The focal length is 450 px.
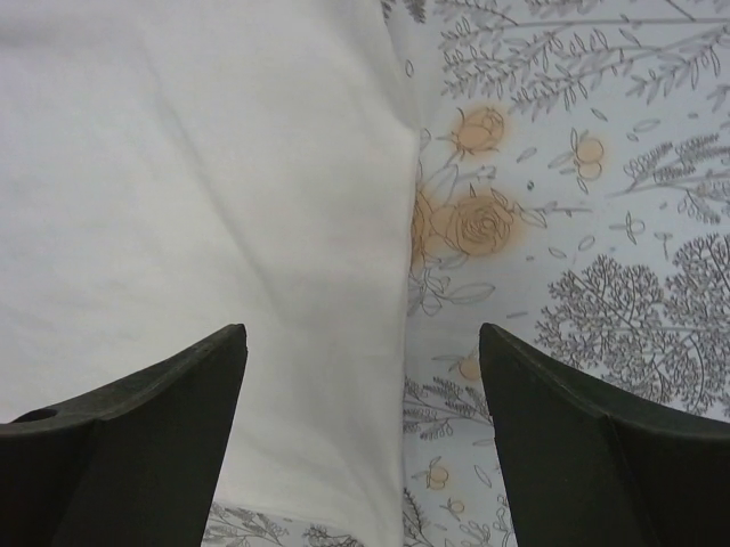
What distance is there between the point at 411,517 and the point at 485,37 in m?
0.23

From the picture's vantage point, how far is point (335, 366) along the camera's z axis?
22.0 centimetres

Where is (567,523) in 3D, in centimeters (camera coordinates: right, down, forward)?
(3.9, 4.7, 8.5)

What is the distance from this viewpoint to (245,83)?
20.0cm

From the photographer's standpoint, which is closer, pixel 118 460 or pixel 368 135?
pixel 118 460

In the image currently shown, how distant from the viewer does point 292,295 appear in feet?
0.71

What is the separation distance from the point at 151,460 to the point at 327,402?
0.14 meters

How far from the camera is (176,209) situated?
0.22 m

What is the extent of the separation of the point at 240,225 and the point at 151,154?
56 mm

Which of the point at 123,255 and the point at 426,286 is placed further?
the point at 123,255

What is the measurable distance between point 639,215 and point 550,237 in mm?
35

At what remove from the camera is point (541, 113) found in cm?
18.0

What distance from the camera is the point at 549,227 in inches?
7.43

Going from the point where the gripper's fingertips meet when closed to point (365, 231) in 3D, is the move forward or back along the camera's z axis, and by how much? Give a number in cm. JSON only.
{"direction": "forward", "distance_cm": 5.3}

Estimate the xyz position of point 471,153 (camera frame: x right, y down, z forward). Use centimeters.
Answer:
(4.5, -5.3, 18.8)

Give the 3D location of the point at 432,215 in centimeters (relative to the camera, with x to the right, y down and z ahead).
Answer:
(3.0, -2.7, 19.7)

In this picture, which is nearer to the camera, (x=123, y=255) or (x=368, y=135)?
(x=368, y=135)

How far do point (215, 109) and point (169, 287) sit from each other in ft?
0.30

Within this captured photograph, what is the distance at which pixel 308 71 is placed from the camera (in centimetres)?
19.3

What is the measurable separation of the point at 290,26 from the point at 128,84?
0.09 meters

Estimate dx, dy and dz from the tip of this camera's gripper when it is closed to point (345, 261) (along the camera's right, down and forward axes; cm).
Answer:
(-0.8, -2.7, 5.9)

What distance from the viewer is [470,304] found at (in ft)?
0.66

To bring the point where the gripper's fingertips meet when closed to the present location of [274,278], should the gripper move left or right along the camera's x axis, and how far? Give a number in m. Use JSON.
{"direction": "left", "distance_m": 0.043}

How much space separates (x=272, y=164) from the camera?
205mm

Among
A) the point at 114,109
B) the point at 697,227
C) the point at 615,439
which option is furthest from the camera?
the point at 114,109

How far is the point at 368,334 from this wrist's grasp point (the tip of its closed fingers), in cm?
6.4

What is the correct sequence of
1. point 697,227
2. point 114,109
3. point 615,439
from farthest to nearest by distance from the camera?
point 114,109 > point 697,227 > point 615,439
